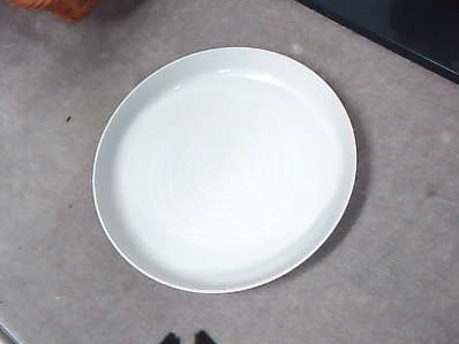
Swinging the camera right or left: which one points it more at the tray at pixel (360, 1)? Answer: Right
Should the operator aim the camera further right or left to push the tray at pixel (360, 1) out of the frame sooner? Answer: Left
